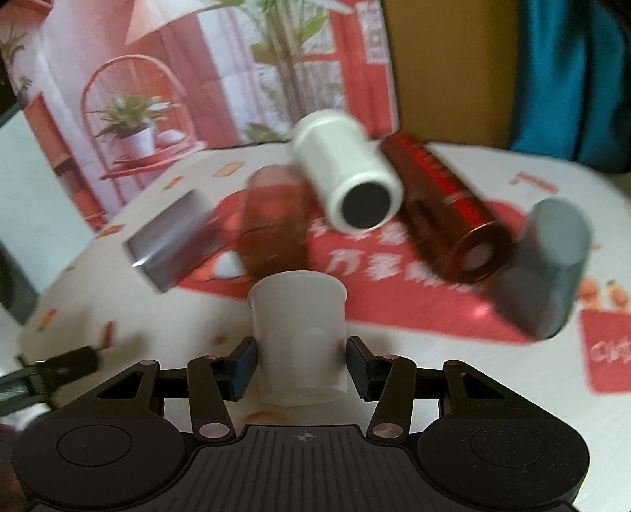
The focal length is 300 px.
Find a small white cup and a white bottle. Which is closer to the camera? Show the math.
Small white cup: pixel (296, 306), depth ≈ 13.9 cm
White bottle: pixel (358, 189), depth ≈ 23.8 cm
Comparison: 13.9 < 23.8
Closer: small white cup
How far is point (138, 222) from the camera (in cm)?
40.8
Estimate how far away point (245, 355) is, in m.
0.116
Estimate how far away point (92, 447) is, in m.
0.041
